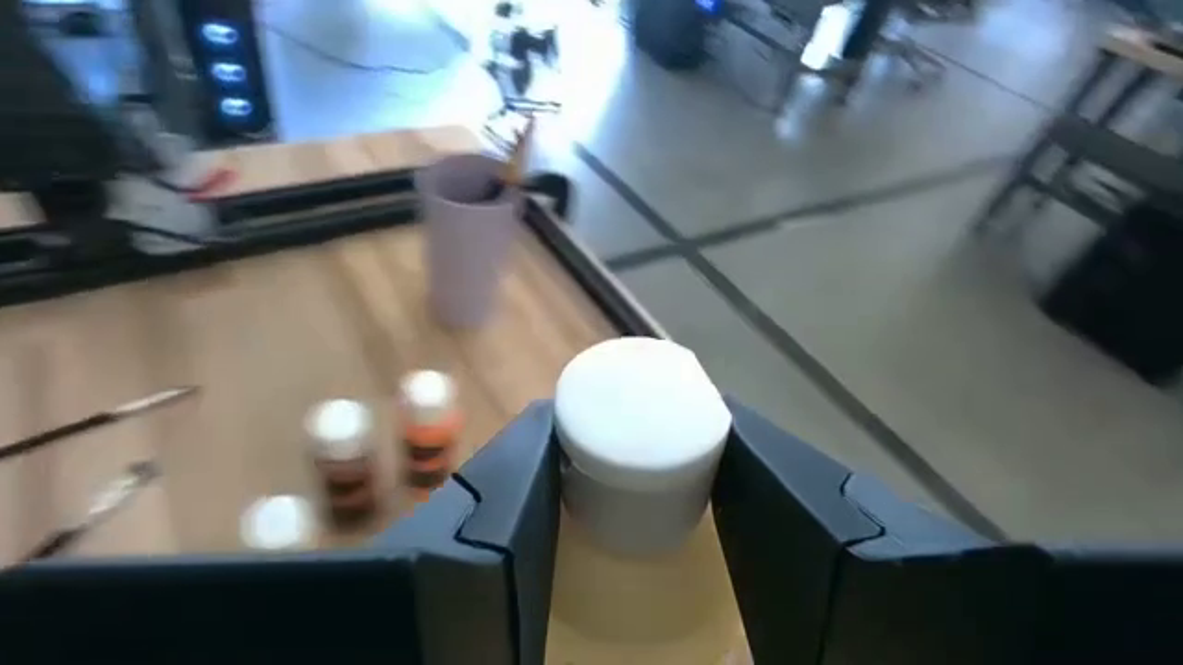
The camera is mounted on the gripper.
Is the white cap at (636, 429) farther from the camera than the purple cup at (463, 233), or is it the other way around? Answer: purple cup
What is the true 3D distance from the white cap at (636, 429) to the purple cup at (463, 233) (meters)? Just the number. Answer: 0.380
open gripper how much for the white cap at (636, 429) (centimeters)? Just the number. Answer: 2.4
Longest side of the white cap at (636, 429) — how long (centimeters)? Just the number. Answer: 3.5
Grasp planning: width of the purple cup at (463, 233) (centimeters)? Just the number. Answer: 6.7
